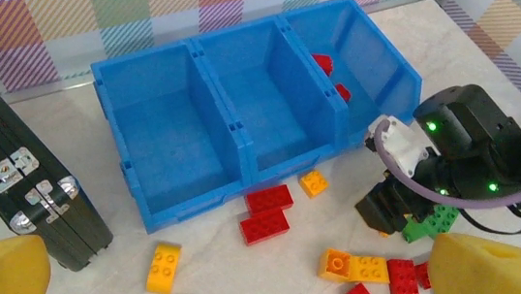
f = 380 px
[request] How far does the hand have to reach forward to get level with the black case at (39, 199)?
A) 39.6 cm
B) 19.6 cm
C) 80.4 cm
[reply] B
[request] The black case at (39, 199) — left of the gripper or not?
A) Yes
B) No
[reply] A
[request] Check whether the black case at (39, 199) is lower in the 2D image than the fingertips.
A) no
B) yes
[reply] A
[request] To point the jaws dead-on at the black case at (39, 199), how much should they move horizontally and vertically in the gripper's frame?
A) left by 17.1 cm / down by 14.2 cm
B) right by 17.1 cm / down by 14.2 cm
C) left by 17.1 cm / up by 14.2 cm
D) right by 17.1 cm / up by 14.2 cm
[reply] A
